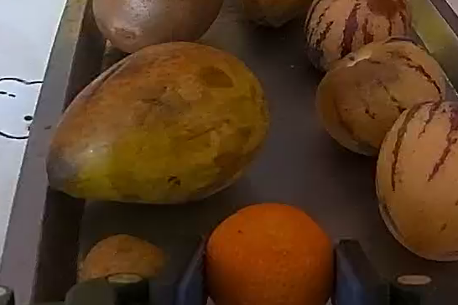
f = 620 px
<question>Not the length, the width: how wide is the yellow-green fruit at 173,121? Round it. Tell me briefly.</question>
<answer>Side to side, the width of the yellow-green fruit at 173,121 is about 7 centimeters.</answer>
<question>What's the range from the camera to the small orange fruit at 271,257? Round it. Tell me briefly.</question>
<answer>The camera is separated from the small orange fruit at 271,257 by 13 centimeters.</answer>
